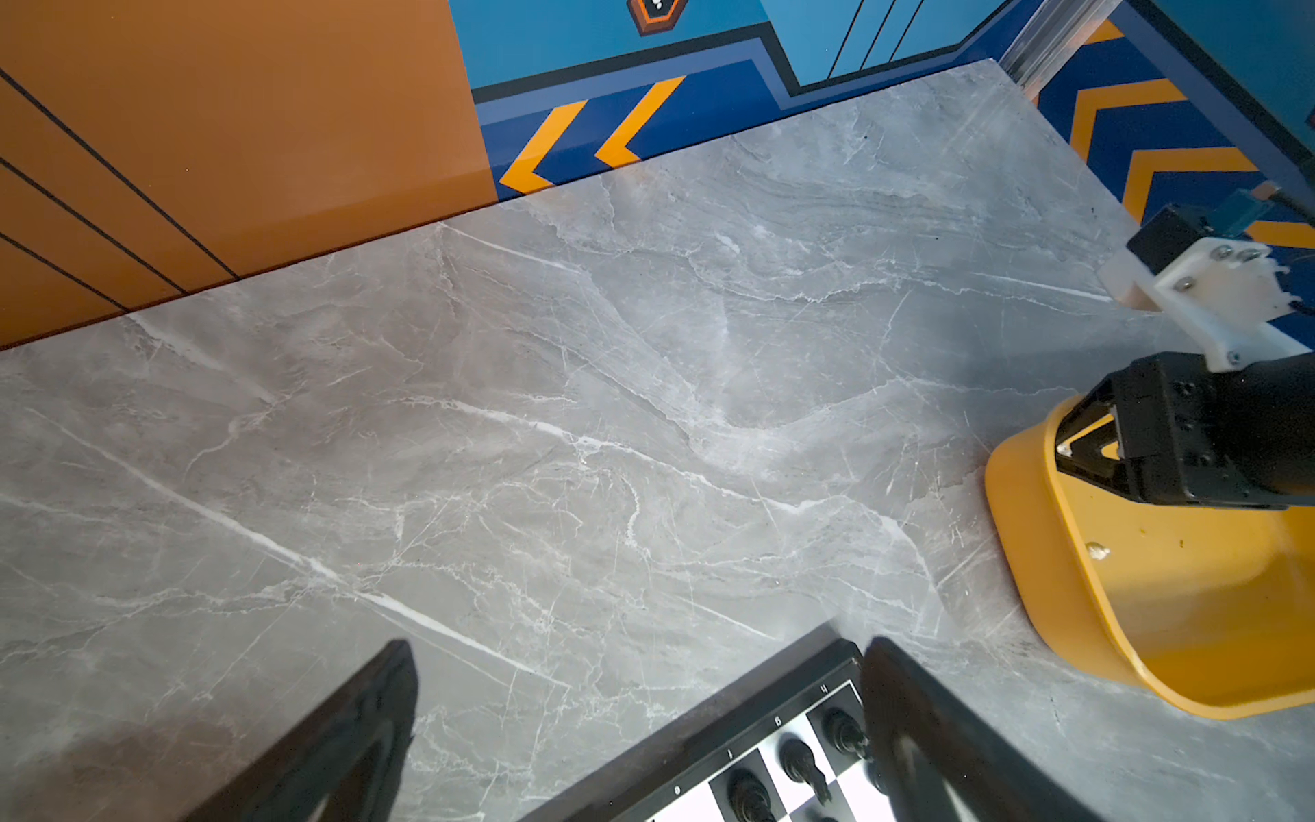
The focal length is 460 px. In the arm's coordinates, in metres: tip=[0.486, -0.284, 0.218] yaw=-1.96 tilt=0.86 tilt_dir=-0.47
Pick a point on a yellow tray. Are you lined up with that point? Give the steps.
Yellow tray: pixel (1185, 618)
Spot straight below the gripper: (605, 628)
Gap right in the picture ~ 0.388 m
Gap up in the picture ~ 0.002 m
Picture right, in the arm's axes = (cos(yaw), sin(yaw)) = (cos(-1.96), sin(-1.96)) = (-0.379, -0.925)
Picture up, in the arm's axes = (-sin(yaw), cos(yaw)) = (0.925, -0.379)
Move = gap right * picture right + gap up * picture up = 0.388 * (-0.379, -0.925) + 0.002 * (0.925, -0.379) = (-0.145, -0.360) m
New position = tip + move = (0.486, -0.284) + (-0.145, -0.360) = (0.341, -0.644) m
Length of the move = sqrt((-0.145)**2 + (-0.360)**2) = 0.388 m
Lined up (within 0.02 m)? 0.388 >= 0.02, so no
